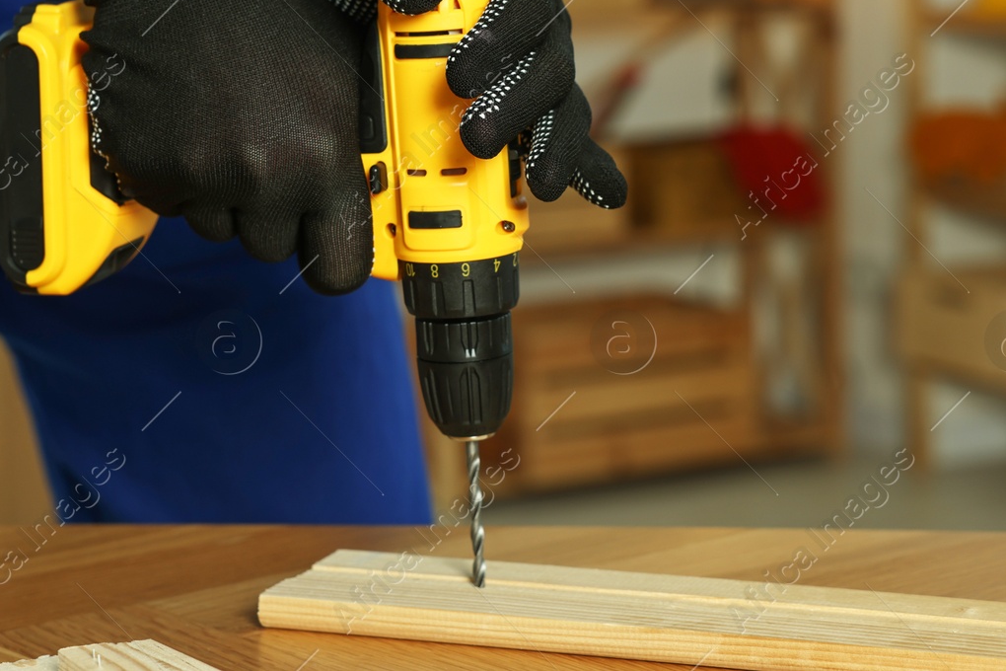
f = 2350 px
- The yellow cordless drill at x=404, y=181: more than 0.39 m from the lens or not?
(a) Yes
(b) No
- (a) Yes
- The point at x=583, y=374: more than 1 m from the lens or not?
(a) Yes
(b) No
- (a) Yes
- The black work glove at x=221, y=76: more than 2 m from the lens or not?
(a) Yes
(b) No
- (b) No
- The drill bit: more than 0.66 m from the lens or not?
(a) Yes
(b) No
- (a) Yes
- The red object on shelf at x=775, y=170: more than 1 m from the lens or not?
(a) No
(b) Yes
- (b) Yes
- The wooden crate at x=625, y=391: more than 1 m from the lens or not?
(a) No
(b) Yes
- (b) Yes
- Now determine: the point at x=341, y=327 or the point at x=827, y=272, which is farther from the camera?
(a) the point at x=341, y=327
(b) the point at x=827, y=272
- (b) the point at x=827, y=272
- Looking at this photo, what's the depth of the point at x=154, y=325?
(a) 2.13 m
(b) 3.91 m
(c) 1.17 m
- (c) 1.17 m
